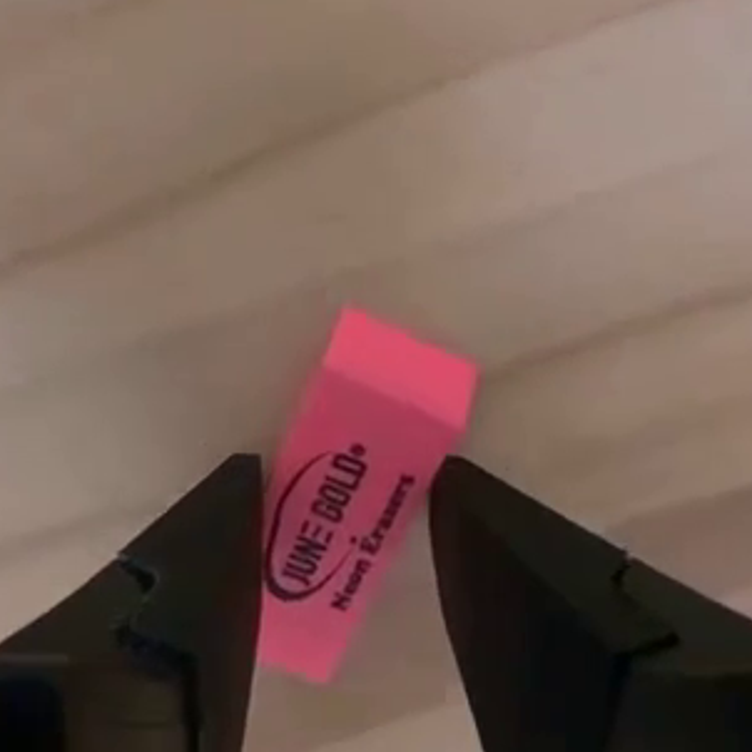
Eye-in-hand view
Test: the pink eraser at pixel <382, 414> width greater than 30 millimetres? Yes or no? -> no
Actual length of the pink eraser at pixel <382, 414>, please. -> 46 millimetres
